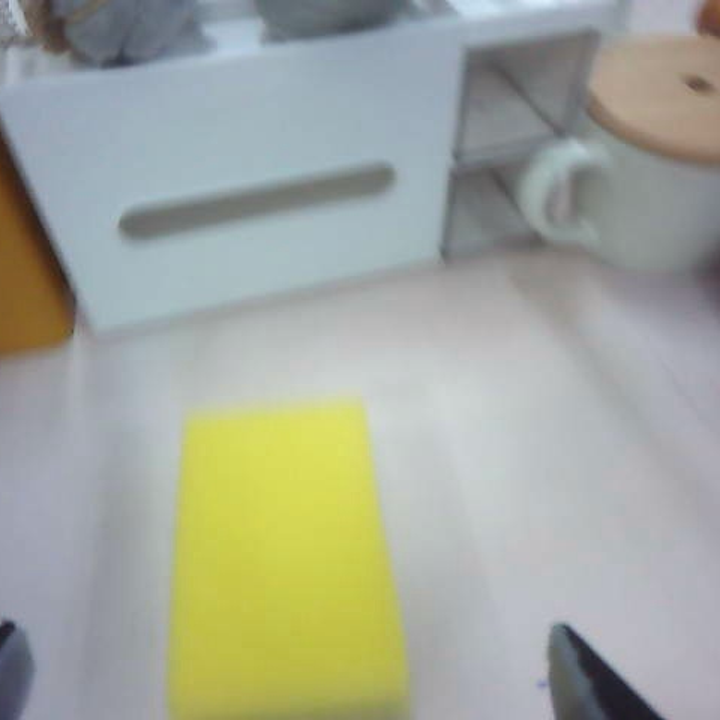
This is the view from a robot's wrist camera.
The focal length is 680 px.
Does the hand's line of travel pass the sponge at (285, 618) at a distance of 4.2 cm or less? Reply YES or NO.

NO

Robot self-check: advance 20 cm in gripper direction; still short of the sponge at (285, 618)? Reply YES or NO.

NO

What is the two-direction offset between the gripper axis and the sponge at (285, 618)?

1.0 cm left, 8.3 cm down

